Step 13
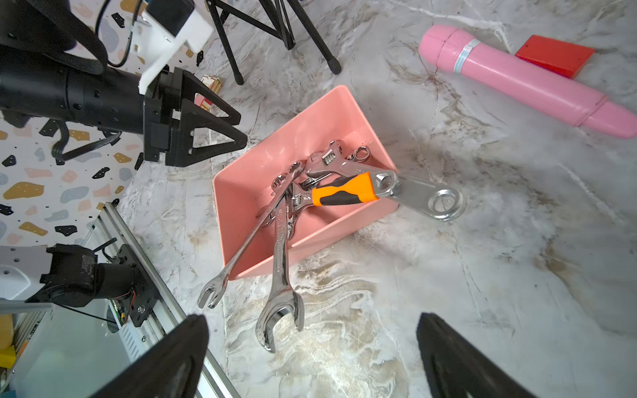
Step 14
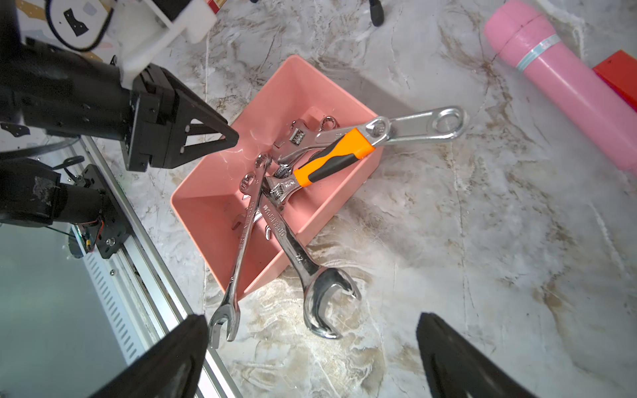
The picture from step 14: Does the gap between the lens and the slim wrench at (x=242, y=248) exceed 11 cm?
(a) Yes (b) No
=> a
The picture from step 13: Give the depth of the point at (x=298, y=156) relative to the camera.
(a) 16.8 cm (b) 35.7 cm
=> b
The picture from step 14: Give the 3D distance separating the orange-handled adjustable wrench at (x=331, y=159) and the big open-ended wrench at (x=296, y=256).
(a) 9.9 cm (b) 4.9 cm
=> a
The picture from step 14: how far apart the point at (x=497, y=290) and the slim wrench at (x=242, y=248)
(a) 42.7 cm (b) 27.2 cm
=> b
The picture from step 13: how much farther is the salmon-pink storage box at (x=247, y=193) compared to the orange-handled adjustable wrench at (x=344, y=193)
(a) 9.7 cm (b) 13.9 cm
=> b
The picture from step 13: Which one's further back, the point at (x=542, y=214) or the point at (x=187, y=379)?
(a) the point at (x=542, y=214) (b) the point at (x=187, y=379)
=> a
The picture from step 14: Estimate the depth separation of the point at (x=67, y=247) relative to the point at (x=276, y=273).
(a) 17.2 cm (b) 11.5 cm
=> a
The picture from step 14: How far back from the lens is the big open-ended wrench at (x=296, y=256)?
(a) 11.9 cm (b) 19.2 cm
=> b
